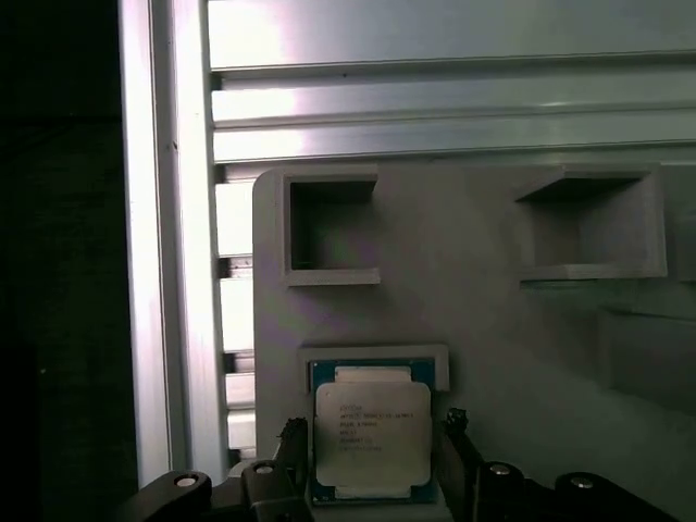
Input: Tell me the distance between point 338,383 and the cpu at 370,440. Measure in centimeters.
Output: 2.4 cm
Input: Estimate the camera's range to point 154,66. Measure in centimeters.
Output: 18.1 cm
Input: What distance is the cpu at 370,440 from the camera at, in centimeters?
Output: 15.7 cm
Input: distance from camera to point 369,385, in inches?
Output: 6.3 in
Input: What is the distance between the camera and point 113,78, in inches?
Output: 39.1 in
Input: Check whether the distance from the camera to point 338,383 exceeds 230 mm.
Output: no
